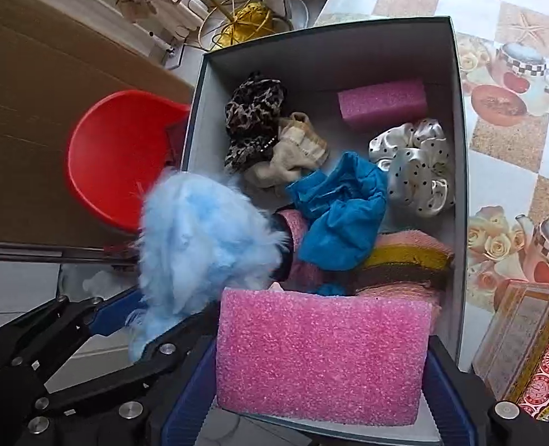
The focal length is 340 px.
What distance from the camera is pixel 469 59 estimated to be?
264 millimetres

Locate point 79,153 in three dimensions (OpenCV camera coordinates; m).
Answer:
(-0.384, -0.141, 0.589)

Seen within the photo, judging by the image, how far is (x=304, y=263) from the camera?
261mm

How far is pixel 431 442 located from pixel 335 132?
27.0cm

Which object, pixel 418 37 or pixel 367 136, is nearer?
pixel 418 37

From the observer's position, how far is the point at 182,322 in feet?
0.49

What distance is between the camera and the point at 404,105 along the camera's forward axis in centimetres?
24.2

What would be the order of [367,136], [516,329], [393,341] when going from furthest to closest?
1. [367,136]
2. [516,329]
3. [393,341]

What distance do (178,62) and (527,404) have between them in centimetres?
148.3

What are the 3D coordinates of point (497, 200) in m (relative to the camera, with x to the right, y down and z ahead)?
(0.183, -0.022, 0.241)

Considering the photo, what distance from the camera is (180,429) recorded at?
7.4 cm

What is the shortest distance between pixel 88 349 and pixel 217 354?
0.98 m

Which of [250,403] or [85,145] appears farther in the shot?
[85,145]

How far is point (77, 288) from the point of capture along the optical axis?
1031 mm

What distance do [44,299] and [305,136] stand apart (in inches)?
44.24

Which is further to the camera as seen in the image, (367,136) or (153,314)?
(367,136)

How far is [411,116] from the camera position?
251 mm

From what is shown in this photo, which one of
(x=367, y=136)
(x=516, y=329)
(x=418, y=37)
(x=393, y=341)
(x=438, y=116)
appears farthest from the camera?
(x=367, y=136)

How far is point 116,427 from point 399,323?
86mm

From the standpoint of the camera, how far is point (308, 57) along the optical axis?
26.8 cm

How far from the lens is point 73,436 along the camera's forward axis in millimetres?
66

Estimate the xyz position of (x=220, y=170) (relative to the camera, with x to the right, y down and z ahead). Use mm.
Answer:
(-50, -48, 309)

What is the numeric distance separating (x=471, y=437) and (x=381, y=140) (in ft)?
0.77
